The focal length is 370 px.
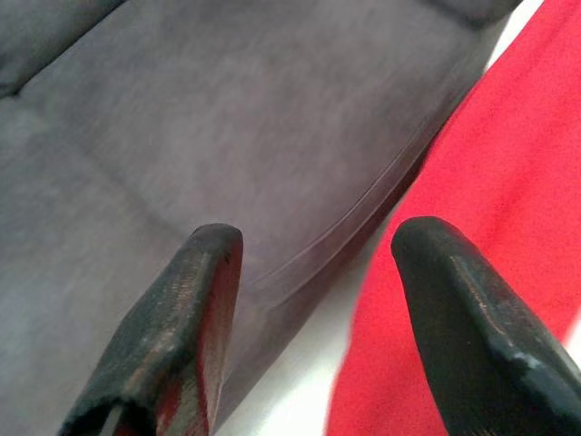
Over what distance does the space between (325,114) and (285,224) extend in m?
0.141

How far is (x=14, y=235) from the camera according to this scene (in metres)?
0.414

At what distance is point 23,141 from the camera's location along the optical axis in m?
0.501

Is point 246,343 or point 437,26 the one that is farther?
point 437,26

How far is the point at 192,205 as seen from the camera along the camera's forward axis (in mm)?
413

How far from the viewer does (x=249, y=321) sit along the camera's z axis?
0.401m

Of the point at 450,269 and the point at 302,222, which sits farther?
the point at 302,222

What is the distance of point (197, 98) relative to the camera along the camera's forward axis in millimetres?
457

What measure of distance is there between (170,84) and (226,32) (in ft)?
0.352

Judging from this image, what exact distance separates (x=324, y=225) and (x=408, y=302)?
329mm

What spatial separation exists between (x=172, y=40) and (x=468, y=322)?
1.835 feet

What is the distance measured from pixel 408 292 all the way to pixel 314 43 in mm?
450

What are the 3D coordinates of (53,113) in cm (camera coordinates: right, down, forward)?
(-34.1, -14.6, 51.8)

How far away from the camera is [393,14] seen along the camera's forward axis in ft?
1.579

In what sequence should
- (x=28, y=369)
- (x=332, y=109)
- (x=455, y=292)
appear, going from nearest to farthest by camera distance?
1. (x=455, y=292)
2. (x=28, y=369)
3. (x=332, y=109)

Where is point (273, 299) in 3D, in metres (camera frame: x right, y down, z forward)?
(-0.023, 0.091, 0.411)

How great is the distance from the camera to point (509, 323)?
0.060 m

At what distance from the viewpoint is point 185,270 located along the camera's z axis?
7.1 centimetres

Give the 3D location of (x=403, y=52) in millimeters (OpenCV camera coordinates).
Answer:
(138, -208, 463)

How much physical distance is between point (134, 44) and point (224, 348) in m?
0.572

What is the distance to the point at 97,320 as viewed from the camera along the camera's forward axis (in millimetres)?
363

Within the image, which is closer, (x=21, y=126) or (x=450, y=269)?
(x=450, y=269)

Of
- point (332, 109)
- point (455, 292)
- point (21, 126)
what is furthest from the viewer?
point (21, 126)
